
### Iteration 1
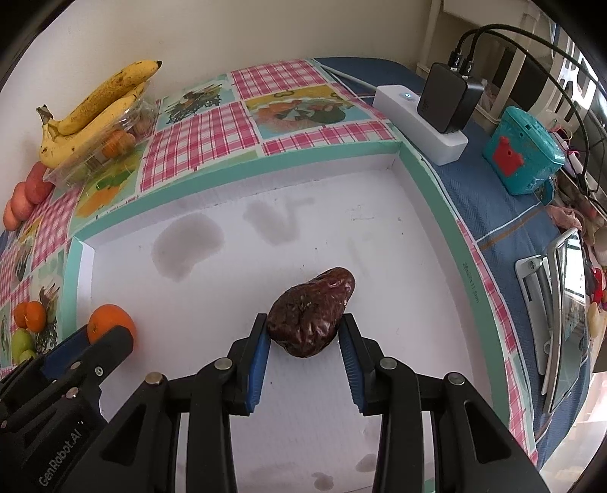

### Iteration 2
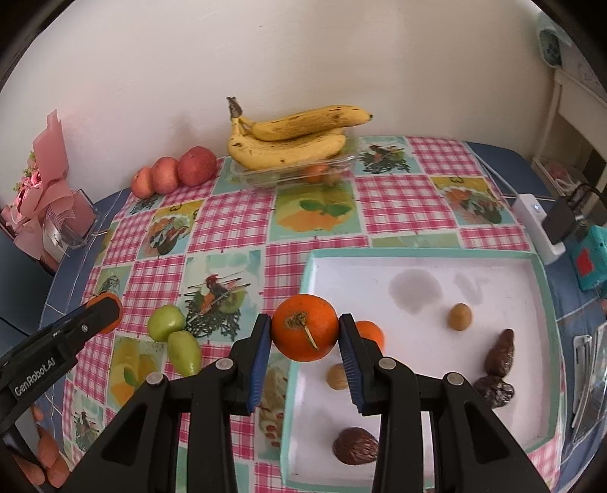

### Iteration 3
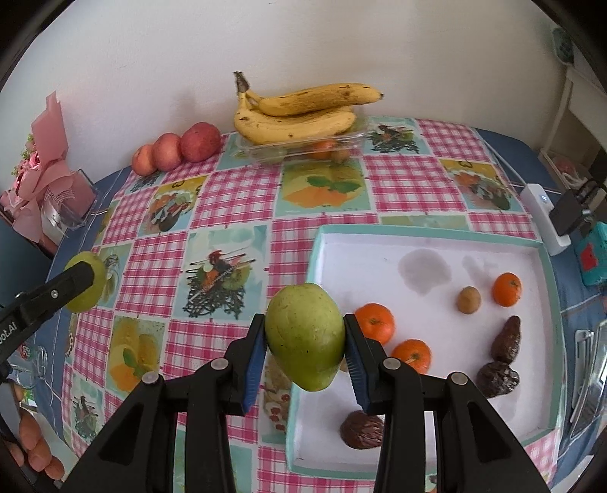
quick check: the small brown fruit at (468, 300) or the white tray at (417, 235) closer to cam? The small brown fruit
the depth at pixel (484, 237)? Approx. 19.6 cm
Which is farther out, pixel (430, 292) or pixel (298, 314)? Pixel (430, 292)
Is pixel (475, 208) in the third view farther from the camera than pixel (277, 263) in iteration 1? Yes
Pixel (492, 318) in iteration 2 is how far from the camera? Approx. 18.5 cm
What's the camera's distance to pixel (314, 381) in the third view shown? Approx. 9.8 cm
